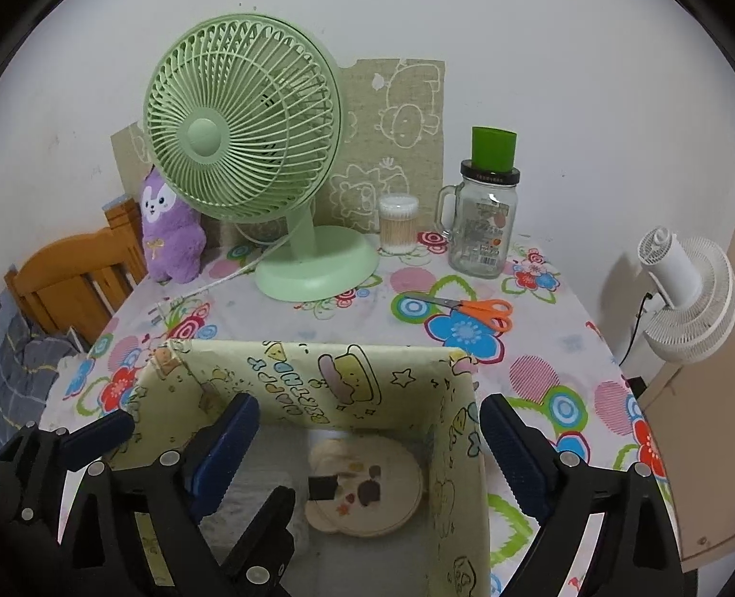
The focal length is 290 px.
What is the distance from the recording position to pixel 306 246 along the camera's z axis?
1.231ft

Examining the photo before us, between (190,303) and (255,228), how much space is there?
0.598 feet

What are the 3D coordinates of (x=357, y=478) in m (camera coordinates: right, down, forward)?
(-0.007, 0.120, 0.170)

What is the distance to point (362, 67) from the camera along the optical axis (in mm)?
327

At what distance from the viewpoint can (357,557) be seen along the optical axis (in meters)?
0.133

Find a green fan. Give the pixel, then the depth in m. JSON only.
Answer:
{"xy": [242, 132], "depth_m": 0.191}

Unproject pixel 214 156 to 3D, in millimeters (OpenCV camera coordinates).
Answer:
(-128, -122, 204)

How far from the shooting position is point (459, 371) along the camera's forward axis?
0.466 feet

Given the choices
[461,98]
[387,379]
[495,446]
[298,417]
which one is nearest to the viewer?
[495,446]

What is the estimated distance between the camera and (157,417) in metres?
0.145

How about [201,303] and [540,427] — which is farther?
[201,303]

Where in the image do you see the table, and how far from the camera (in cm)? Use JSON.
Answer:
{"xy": [562, 351], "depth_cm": 25.9}

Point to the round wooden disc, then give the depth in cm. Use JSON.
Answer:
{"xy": [366, 489], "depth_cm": 16.3}

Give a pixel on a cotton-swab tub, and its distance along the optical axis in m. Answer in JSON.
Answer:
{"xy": [398, 223], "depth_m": 0.394}

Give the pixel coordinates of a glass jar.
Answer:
[485, 232]

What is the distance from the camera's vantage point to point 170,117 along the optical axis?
184 millimetres

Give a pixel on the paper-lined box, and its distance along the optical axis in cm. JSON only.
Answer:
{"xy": [323, 371], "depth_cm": 16.6}

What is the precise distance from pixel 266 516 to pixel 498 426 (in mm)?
91

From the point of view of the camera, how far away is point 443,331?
0.296 meters

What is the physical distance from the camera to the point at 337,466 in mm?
177

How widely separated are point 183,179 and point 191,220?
0.613ft

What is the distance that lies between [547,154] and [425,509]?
0.527 m

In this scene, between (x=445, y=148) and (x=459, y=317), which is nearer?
(x=459, y=317)
